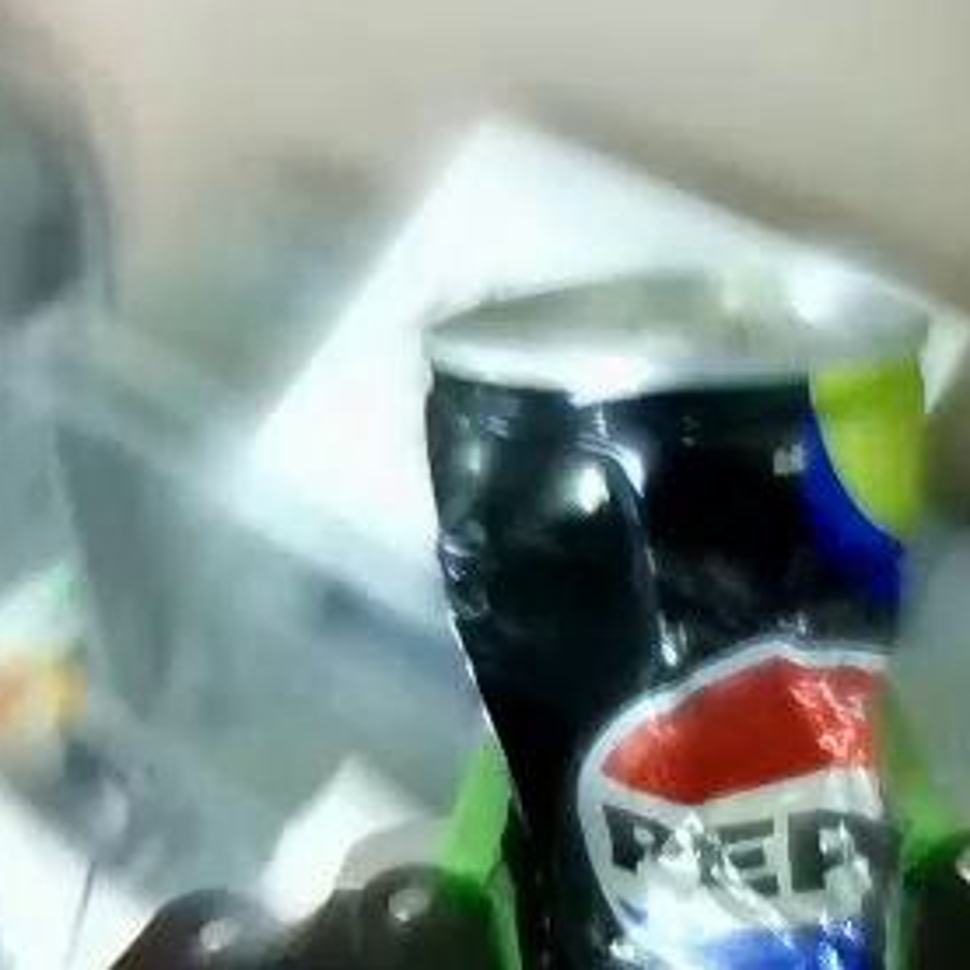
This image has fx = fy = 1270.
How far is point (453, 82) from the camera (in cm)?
30.1
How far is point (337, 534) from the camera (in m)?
0.251
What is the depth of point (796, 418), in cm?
11.2
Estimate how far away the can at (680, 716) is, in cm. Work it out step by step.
Physical size ≈ 3.7 cm
Edge pixels: (488, 716), (880, 716)
Size in pixels = 880 − 488 = 392 px
Distance = focal length × physical size ÷ size in pixels = 1270 × 3.7 ÷ 392 = 12.0 cm
